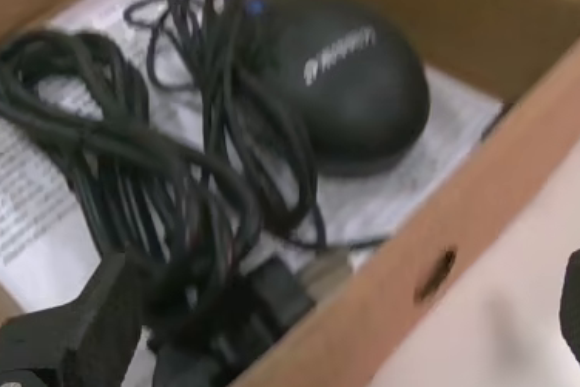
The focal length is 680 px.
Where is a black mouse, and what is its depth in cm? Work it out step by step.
Pixel: (340, 65)
Edge pixels: (287, 104), (399, 31)
Apparent span = sqrt((399 - 287)^2 + (104 - 31)^2) = 134 px
True span: about 4.7 cm
Depth = focal length * true span / apparent span = 680 * 4.7 / 134 = 23.9 cm
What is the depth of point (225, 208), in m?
0.204
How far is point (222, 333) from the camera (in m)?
0.186
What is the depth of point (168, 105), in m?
0.264
